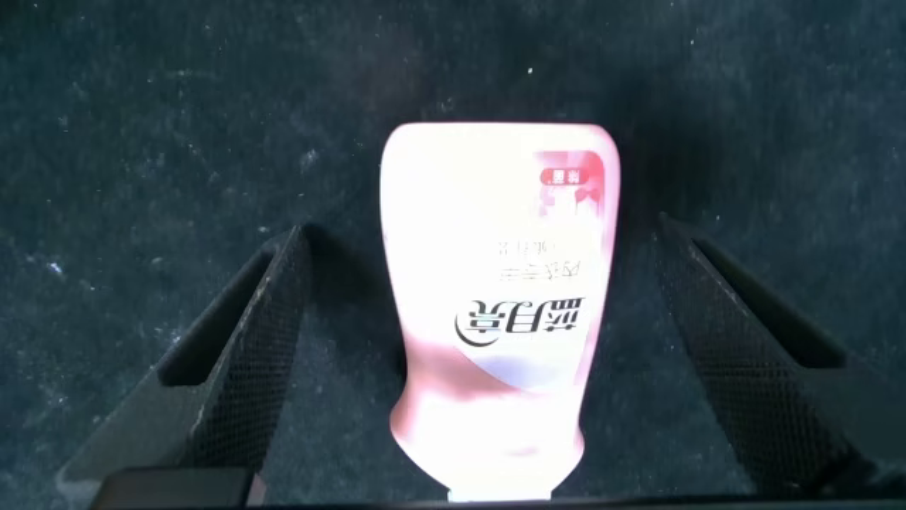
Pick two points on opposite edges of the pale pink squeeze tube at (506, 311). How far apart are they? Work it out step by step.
Actual span ≈ 4.4 cm
Edge pixels: (398, 311), (602, 311)
Span in pixels = 602 - 398 = 204 px
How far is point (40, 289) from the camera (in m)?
0.115
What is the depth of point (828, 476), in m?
0.065
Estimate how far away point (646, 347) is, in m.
0.127
